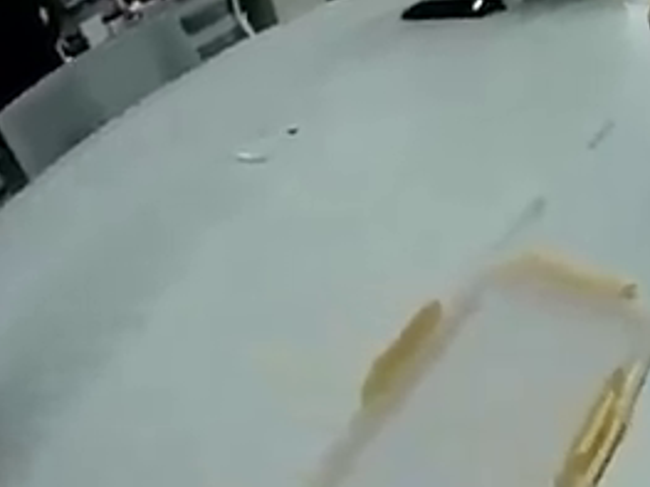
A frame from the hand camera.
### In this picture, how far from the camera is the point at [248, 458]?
24.8 cm

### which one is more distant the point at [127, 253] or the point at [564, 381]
the point at [127, 253]

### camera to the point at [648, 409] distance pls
18.9 cm

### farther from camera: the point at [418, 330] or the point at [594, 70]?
the point at [594, 70]

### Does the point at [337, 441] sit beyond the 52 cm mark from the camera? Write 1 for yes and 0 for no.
0

